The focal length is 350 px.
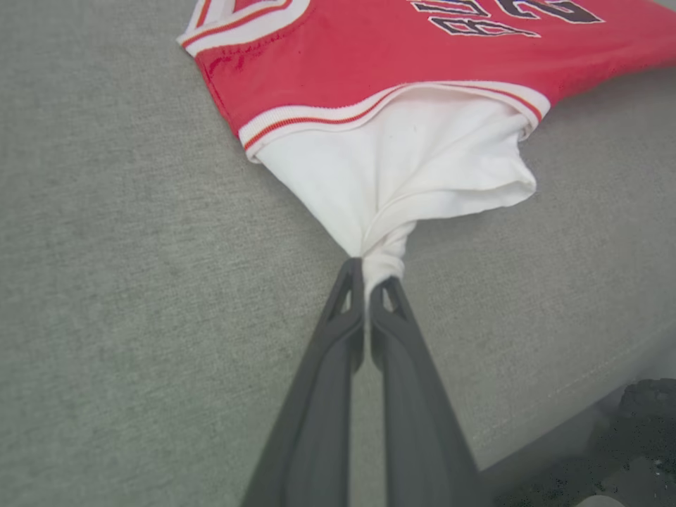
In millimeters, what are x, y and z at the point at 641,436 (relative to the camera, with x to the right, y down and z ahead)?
(397, 245, 403)

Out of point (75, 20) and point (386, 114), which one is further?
point (75, 20)

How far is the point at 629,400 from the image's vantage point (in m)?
0.46

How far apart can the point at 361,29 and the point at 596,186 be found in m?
0.18

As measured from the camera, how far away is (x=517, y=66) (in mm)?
200

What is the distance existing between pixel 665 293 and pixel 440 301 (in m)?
0.16

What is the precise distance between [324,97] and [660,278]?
9.35 inches

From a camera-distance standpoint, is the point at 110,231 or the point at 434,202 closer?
the point at 434,202

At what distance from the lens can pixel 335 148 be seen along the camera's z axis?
0.16 metres

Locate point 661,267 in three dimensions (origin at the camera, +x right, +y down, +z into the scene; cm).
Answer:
(21.2, 1.0, 19.8)

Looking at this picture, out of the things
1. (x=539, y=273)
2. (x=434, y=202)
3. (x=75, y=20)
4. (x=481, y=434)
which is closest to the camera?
(x=434, y=202)

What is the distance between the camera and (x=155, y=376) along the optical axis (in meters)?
0.15

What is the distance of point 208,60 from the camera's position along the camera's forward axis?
19.7cm

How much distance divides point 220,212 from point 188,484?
11.2 cm

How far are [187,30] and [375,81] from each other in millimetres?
118

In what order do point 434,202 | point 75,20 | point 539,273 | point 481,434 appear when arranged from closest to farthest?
point 434,202
point 481,434
point 539,273
point 75,20

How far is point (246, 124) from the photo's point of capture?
0.17m

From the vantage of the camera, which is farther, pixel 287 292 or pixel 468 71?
pixel 468 71

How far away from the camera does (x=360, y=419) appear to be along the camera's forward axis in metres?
0.16

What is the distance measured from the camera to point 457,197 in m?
0.14

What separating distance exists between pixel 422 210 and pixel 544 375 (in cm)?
11.7

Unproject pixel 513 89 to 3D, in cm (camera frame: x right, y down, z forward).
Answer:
(9.4, -8.8, 17.0)

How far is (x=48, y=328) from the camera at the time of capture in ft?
0.48
